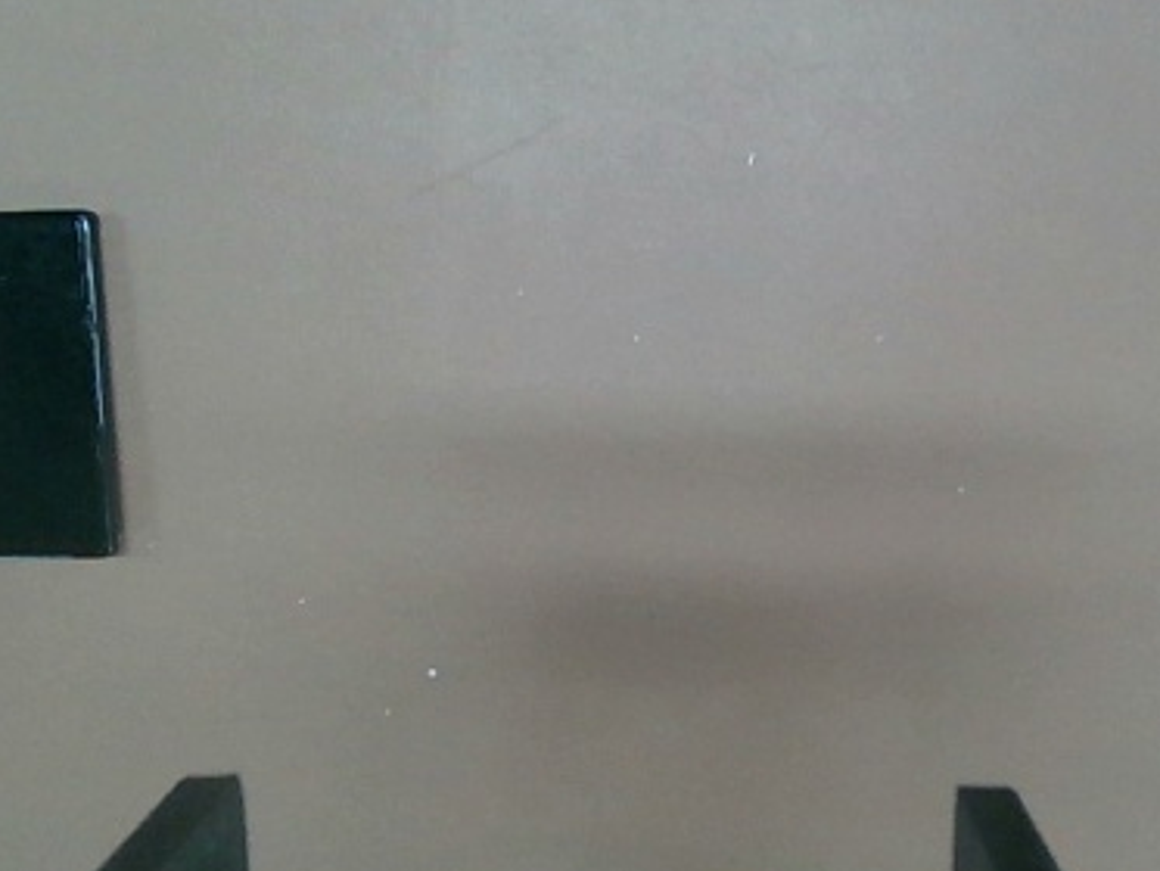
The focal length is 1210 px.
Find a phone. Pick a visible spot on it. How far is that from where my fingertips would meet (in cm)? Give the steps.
Where the fingertips would meet: at (612, 813), depth ~ 16.4 cm
Phone: at (32, 430), depth ~ 54.2 cm
Ahead = object depth - fingertip depth = 54.2 - 16.4 = 37.8 cm
Right of the fingertips ~ -28.8 cm
Down from the fingertips ~ -3.4 cm
Total distance = sqrt(ahead**2 + right**2 + down**2) = sqrt(37.8**2 + (-28.8)**2 + (-3.4)**2) = 47.6 cm
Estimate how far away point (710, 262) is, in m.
0.538
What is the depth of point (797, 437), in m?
0.548
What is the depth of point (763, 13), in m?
0.524
